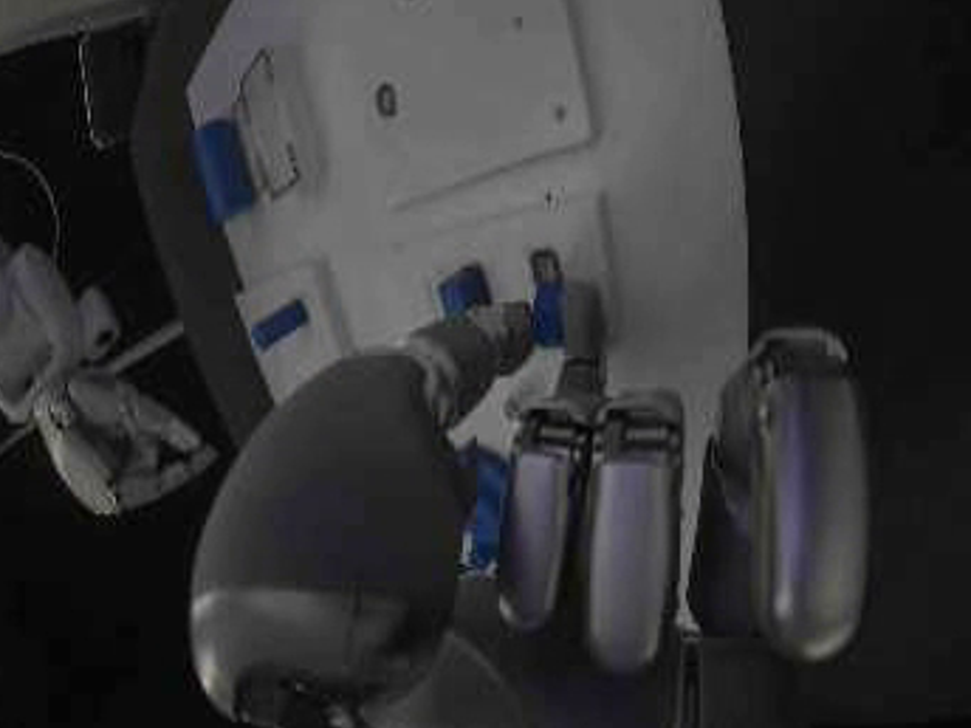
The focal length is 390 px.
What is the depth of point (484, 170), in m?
0.147
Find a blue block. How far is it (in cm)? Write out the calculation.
Location: (224, 173)
Endpoints: (212, 119), (234, 213)
Size in the image = √((234 - 212)² + (213 - 119)²) = 97 px
Physical size ≈ 5.8 cm
Distance from the camera = focal length × physical size / size in the image = 390 × 5.8 / 97 = 23.3 cm
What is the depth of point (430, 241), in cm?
17.4
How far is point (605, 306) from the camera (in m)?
0.142
